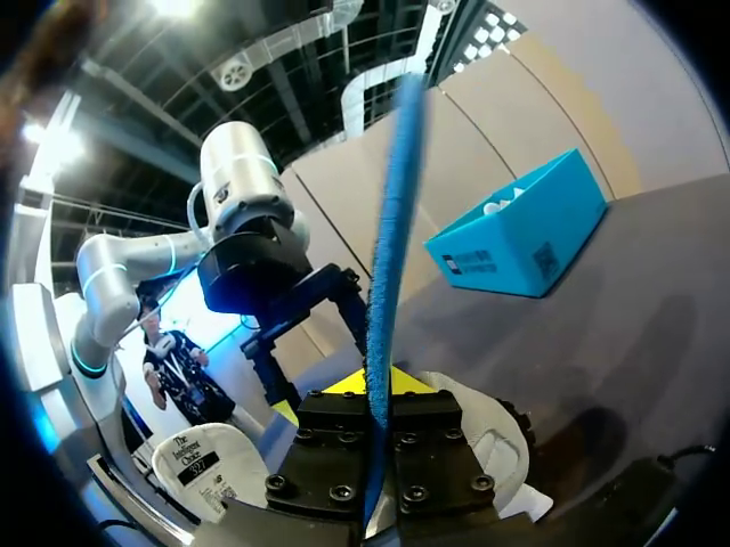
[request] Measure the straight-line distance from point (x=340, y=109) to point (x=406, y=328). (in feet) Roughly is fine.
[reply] My estimate is 21 feet.
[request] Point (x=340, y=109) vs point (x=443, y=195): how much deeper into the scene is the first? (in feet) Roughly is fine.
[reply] It's 11 feet deeper.
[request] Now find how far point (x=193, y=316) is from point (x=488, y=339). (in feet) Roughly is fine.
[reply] My estimate is 7 feet.
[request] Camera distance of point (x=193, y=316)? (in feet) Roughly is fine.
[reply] I'd estimate 5 feet.
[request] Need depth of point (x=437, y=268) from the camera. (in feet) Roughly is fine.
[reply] 6 feet from the camera.
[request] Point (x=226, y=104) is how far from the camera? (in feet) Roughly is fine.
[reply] 10 feet.
